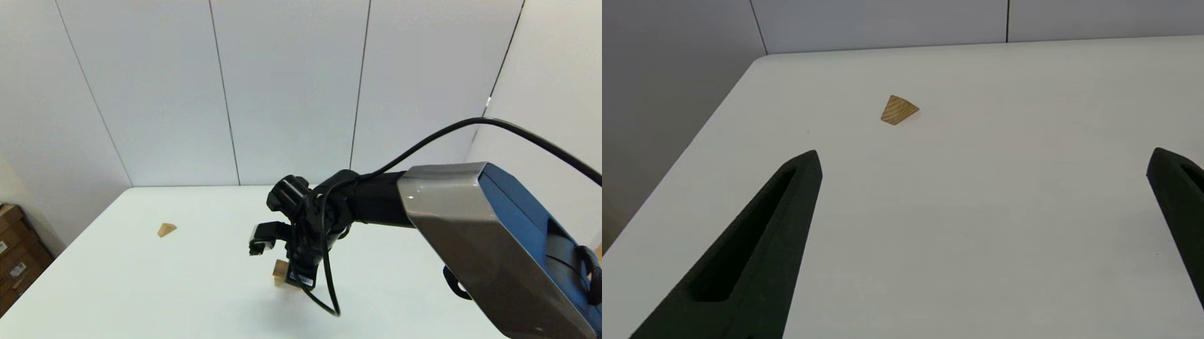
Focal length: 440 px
Camera distance of the table seen at x=993, y=256?
It's 0.359 m away.

What distance separates the point at x=716, y=195 from the camera?
Depth: 0.466 m.

Distance of the point at x=1027, y=132 from the lens?
The camera is 0.497 m from the point at x=1027, y=132.

When you look at this picture and think about how far things are from the camera, which would you say is nearer, the triangular block seen at x=898, y=108 or the point at x=1146, y=191?
The closer one is the point at x=1146, y=191.

which is nearer, the point at x=845, y=321 or the point at x=1132, y=113
It looks like the point at x=845, y=321 is nearer.

From the triangular block seen at x=898, y=108, how far is the table seen at x=993, y=256?
Approximately 0.256 m.

Which would the camera see as farther away: the point at x=635, y=132 or the point at x=1138, y=227?
Probably the point at x=635, y=132.

